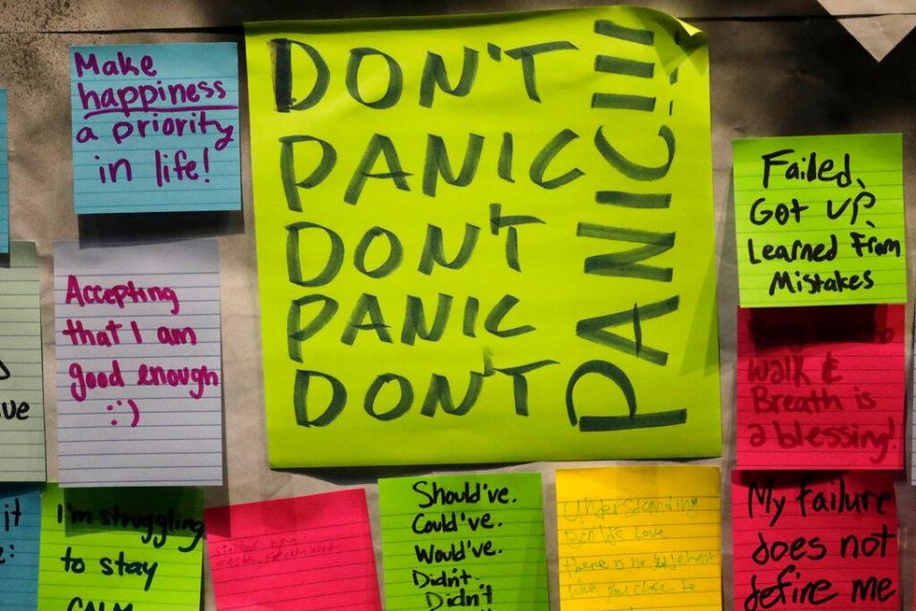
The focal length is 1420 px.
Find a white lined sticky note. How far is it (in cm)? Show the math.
Location: (138, 364)
Endpoints: (136, 247), (142, 484)
Size in pixels = √((142 − 136)² + (484 − 247)²) = 237 px
Physical size ≈ 14.7 cm
Distance = focal length × physical size / size in pixels = 1420 × 14.7 / 237 = 88.1 cm
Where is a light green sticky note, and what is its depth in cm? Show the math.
Location: (821, 220)
Endpoints: (784, 137), (855, 302)
Size in pixels = √((855 − 784)² + (302 − 137)²) = 180 px
Physical size ≈ 10.8 cm
Distance = focal length × physical size / size in pixels = 1420 × 10.8 / 180 = 85.2 cm
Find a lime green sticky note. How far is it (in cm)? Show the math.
Location: (483, 236)
Endpoints: (254, 156), (716, 320)
Size in pixels = √((716 − 254)² + (320 − 156)²) = 490 px
Physical size ≈ 30.0 cm
Distance = focal length × physical size / size in pixels = 1420 × 30.0 / 490 = 86.9 cm
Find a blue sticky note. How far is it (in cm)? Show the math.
Location: (156, 127)
Endpoints: (146, 211), (165, 45)
Size in pixels = √((165 − 146)² + (211 − 45)²) = 167 px
Physical size ≈ 10.2 cm
Distance = focal length × physical size / size in pixels = 1420 × 10.2 / 167 = 86.7 cm
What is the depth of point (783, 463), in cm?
87.9
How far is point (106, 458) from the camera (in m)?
0.89
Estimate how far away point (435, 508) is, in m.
0.89
